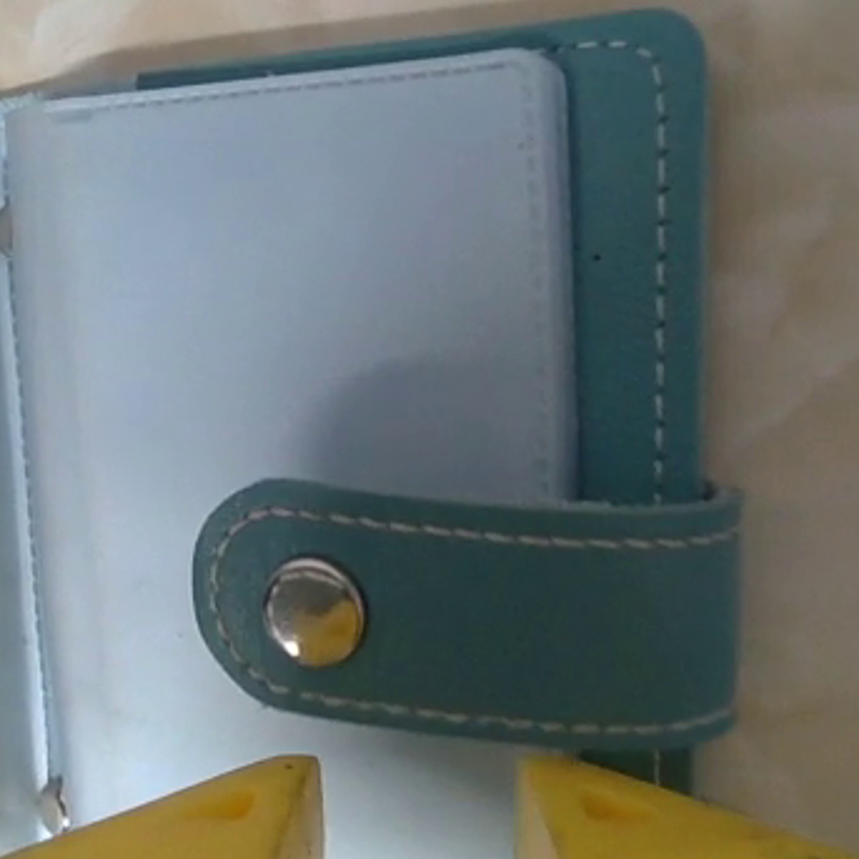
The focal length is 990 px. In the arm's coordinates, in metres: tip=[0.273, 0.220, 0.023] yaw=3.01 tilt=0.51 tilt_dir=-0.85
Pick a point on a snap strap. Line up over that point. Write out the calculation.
Snap strap: at (477, 609)
Spot straight below the gripper: (443, 775)
Gap right in the image: about 0.006 m
Gap up in the image: about 0.021 m
Image right, in the arm's axes = (cos(yaw), sin(yaw)) = (cos(3.01), sin(3.01)) = (-0.991, 0.131)
Image up, in the arm's axes = (-sin(yaw), cos(yaw)) = (-0.131, -0.991)
Move = gap right * image right + gap up * image up = 0.006 * (-0.991, 0.131) + 0.021 * (-0.131, -0.991) = (-0.009, -0.020) m
Target = tip + move = (0.273, 0.220) + (-0.009, -0.020) = (0.264, 0.200) m
Length of the move = sqrt((-0.009)^2 + (-0.020)^2) = 0.022 m
Already lined up (within 0.02 m)? 0.022 >= 0.02, so no
